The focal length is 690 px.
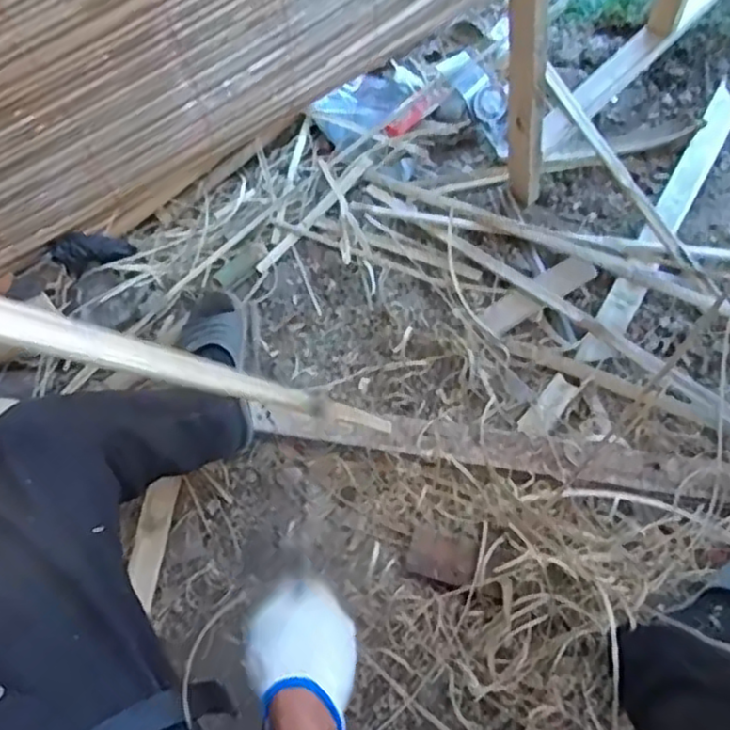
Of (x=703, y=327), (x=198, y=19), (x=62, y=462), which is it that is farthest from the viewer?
(x=703, y=327)

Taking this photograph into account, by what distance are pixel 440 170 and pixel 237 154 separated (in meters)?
0.370

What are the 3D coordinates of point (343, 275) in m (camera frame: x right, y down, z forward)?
(-0.036, -0.151, 1.152)

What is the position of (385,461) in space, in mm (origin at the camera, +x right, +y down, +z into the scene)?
(29, 138, 981)

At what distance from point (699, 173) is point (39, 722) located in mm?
1246

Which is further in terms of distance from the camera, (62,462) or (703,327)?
(703,327)

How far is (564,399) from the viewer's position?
100.7 cm

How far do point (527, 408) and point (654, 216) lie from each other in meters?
0.400

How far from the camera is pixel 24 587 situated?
50.7 cm

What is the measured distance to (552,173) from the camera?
1.252 metres

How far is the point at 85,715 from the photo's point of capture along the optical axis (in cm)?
45.6

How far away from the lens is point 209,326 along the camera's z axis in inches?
40.65

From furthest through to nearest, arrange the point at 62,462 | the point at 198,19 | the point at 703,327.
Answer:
the point at 703,327 → the point at 198,19 → the point at 62,462

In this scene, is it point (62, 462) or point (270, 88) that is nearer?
point (62, 462)

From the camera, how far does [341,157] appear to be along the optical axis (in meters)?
1.252

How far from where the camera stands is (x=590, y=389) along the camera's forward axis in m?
1.023

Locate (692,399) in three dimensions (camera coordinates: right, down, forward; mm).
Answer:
(473, 50, 989)

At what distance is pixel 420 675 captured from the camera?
840 millimetres

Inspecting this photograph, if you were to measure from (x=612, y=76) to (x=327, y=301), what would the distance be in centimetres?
64.1

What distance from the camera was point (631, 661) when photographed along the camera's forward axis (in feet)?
2.310

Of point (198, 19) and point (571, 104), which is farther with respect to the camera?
point (571, 104)

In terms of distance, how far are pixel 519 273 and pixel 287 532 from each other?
0.556 meters

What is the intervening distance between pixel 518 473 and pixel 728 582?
27.4 centimetres
